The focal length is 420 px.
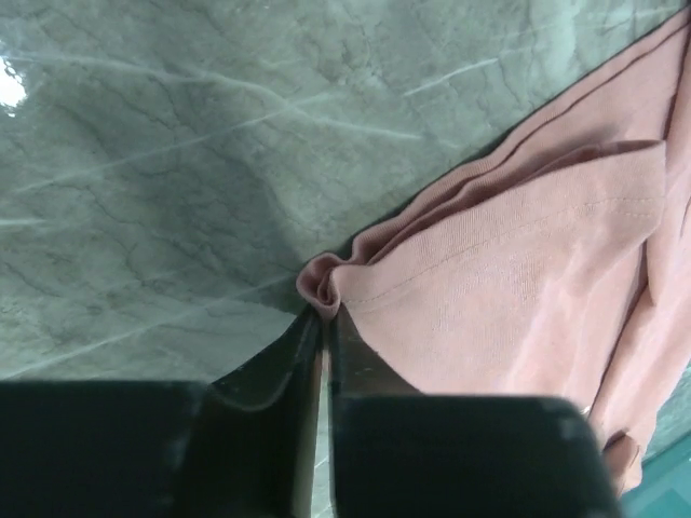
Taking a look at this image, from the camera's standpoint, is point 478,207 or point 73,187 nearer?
point 73,187

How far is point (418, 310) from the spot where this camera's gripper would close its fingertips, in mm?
38

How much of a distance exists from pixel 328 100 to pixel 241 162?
0.028 meters

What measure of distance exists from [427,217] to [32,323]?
119 mm

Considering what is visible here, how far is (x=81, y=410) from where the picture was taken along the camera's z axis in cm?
3.3

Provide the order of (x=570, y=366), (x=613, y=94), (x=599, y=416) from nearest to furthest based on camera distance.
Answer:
1. (x=613, y=94)
2. (x=570, y=366)
3. (x=599, y=416)

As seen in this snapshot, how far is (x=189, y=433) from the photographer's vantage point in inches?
1.34

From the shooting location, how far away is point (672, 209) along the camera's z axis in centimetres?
19.8

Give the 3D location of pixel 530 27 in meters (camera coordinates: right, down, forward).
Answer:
(0.054, -0.068, 0.120)

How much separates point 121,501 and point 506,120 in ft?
0.467

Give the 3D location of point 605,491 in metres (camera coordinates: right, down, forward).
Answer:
(0.019, 0.016, 0.030)

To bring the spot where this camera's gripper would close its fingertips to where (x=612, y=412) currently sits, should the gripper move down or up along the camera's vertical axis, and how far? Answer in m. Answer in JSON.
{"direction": "down", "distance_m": 0.110}

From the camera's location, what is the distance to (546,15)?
4.74 inches

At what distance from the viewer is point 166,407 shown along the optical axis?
0.033m

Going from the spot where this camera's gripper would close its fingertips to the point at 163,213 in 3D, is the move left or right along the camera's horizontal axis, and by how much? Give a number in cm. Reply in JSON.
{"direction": "left", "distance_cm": 4.1}

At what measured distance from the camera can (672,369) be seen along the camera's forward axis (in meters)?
0.351

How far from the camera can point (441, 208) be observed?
0.142 m

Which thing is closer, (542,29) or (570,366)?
(542,29)

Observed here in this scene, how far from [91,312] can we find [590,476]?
0.405ft

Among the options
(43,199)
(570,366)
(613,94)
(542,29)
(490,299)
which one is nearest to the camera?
(43,199)

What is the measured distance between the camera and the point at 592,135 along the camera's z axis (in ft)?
0.498

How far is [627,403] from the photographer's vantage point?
36.3 centimetres

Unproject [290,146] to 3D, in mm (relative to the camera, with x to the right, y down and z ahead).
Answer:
(-14, -31, 112)

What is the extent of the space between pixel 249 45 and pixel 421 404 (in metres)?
0.090

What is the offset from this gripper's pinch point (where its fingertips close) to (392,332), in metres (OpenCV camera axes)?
(0.025, 0.011, 0.018)

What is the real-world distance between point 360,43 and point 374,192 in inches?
1.70
